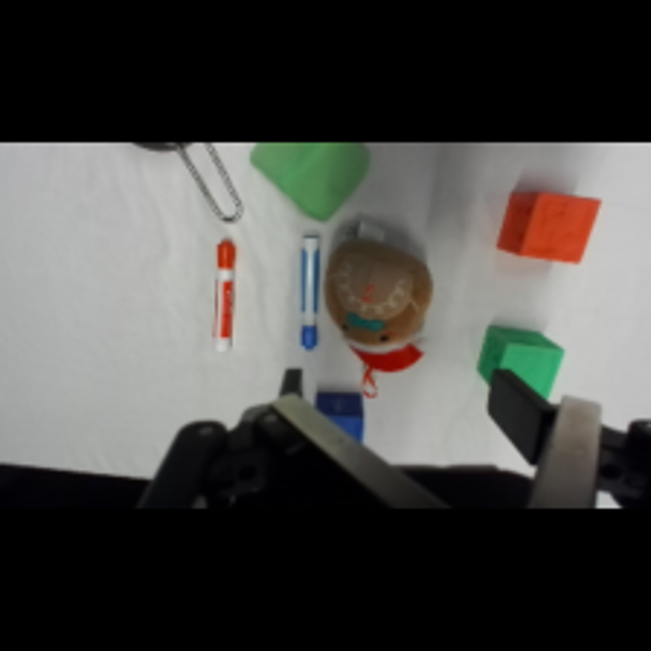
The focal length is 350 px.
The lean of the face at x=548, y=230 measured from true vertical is 88 deg.
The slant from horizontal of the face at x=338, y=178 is 42 deg.
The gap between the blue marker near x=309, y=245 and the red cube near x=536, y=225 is 0.18 m.
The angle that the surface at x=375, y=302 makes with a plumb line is 85 deg.
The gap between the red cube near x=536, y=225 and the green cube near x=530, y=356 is 0.07 m.
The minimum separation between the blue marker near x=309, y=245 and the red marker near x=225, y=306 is 0.07 m.
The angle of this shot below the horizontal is 73 deg.
